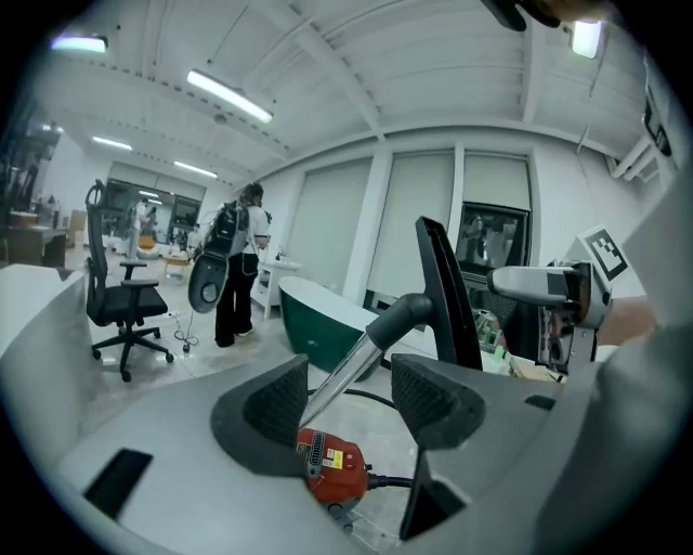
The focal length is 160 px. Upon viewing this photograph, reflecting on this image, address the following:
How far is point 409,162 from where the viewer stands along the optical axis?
1.767 metres

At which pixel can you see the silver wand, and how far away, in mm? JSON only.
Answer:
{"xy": [348, 379], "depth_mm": 185}

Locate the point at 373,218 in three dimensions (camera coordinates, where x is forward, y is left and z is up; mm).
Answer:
(1805, -278, 635)

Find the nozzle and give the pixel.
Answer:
(448, 292)

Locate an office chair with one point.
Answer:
(126, 299)

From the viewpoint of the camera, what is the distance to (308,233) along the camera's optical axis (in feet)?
8.408

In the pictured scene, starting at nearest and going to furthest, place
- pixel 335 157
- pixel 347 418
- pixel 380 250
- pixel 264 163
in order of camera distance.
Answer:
pixel 347 418
pixel 380 250
pixel 335 157
pixel 264 163

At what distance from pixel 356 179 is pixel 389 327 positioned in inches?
96.48

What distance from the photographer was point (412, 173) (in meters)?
1.748

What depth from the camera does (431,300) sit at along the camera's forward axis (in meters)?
0.180

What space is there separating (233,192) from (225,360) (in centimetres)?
502.6

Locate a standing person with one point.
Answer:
(234,267)

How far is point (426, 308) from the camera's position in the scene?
0.174 meters

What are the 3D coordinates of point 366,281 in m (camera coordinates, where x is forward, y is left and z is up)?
(1.924, -0.211, -0.088)

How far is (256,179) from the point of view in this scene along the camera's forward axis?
3.461 m

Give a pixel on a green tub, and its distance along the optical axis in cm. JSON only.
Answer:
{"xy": [324, 320], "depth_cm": 122.7}

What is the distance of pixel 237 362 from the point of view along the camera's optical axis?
1.070m

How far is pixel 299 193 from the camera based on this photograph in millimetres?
2789

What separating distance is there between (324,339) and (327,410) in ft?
1.712

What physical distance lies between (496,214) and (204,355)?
298.3 cm

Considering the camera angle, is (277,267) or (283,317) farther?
(277,267)
